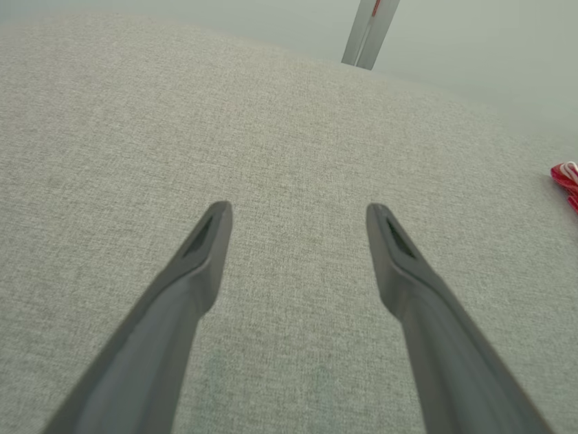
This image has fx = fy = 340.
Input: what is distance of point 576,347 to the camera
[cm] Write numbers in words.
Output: nineteen centimetres
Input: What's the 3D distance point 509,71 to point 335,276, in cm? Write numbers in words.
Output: eighty-two centimetres
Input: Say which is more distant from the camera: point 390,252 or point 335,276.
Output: point 335,276
